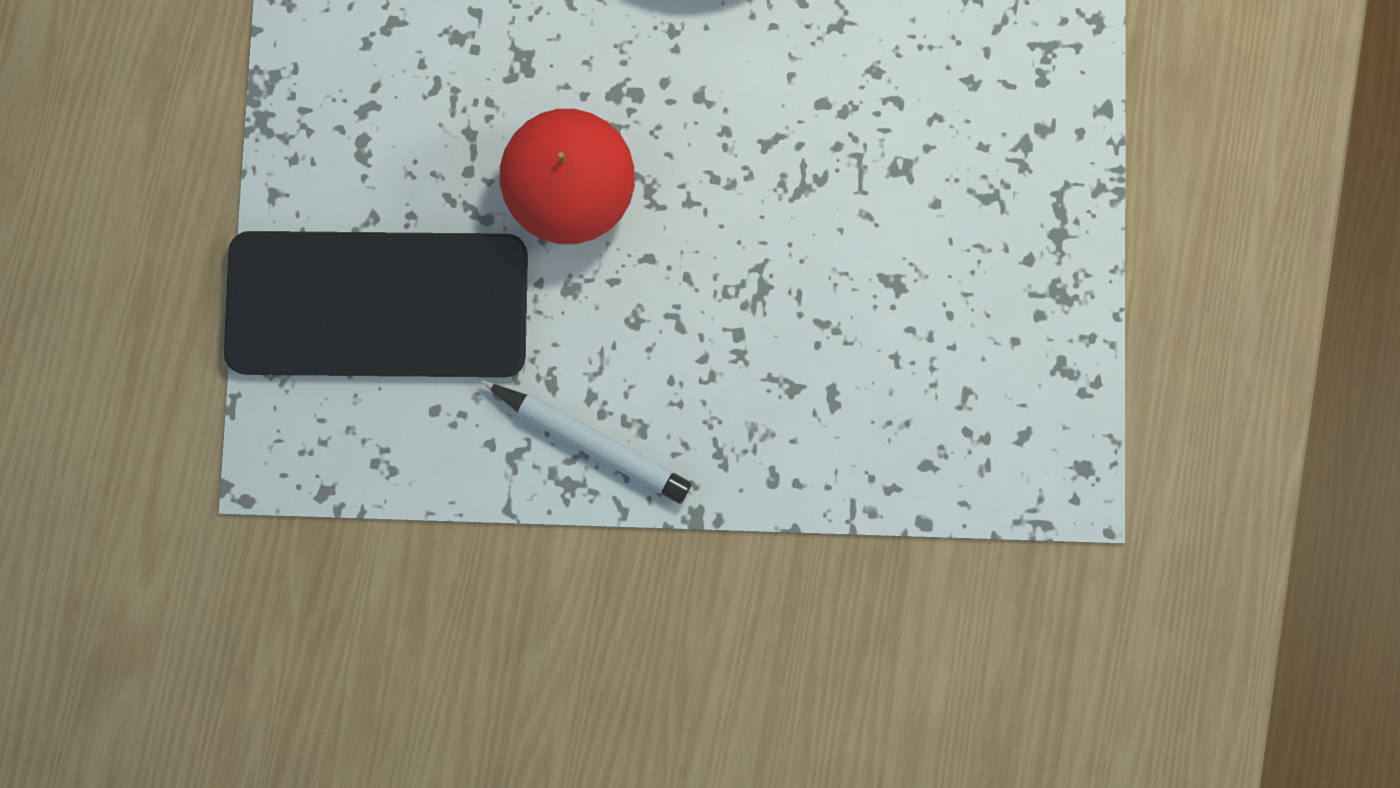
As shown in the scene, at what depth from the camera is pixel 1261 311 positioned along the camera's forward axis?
33.28 inches

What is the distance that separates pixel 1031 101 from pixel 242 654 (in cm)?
47.5

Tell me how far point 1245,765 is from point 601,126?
434mm

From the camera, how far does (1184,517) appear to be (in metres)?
0.83

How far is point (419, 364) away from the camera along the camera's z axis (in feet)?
2.72

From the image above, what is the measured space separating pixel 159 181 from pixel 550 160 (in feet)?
0.69

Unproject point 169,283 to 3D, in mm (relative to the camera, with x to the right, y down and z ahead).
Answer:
(-263, -55, 844)

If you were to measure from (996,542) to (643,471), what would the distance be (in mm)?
176

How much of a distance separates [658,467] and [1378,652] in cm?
110.0

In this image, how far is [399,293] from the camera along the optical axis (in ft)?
2.73

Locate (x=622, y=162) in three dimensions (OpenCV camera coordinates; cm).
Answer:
(-3.7, -10.9, 80.2)

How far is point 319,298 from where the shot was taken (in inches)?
32.78

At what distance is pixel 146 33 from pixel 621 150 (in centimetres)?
25.8

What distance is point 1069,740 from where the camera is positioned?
32.23 inches

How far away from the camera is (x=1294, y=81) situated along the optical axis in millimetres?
860

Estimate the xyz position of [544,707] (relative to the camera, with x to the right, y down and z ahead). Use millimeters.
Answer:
(-75, 151, 819)

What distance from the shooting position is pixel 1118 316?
2.763 feet

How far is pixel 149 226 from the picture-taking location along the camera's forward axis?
847 mm
